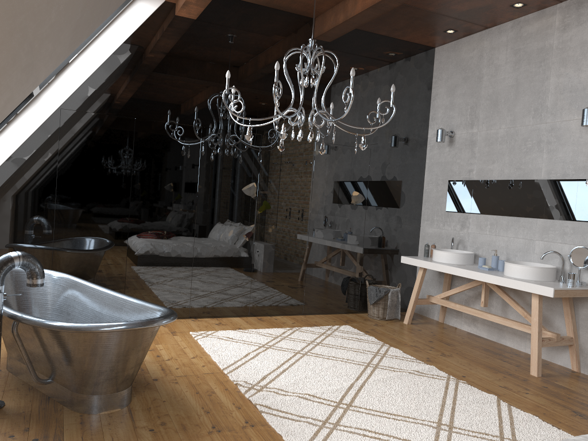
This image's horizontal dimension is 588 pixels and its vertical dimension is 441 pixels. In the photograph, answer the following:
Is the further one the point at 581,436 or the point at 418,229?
the point at 418,229

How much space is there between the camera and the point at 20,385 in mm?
3272

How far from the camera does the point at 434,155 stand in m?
6.32

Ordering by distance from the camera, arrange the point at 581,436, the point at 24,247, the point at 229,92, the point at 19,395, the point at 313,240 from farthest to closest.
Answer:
1. the point at 313,240
2. the point at 229,92
3. the point at 24,247
4. the point at 19,395
5. the point at 581,436

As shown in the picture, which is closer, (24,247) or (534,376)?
(534,376)

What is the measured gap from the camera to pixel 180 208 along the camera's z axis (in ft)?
17.1

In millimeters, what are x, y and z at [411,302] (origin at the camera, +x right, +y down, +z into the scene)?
(1336, 931, 5795)

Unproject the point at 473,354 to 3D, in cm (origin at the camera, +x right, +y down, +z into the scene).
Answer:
(168, 125, 477)

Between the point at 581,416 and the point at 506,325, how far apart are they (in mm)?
1445

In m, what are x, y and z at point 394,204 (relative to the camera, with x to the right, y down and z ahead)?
(1.24, -0.20, 6.31)

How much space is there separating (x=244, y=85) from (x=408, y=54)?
2.20 meters

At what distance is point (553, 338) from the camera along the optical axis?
4.37 metres

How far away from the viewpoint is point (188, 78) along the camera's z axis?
5155 mm

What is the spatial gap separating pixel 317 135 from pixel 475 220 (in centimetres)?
234

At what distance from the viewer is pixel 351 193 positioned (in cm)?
605

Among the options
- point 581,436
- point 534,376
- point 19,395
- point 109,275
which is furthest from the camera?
point 109,275

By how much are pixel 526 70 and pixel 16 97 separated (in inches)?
181

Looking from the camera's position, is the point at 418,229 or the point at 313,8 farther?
the point at 418,229

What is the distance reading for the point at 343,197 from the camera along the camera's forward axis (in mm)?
6004

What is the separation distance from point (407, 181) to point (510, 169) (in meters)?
1.38

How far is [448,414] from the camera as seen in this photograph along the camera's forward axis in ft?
10.8

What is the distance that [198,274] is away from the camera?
17.5 ft

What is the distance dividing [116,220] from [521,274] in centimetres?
380
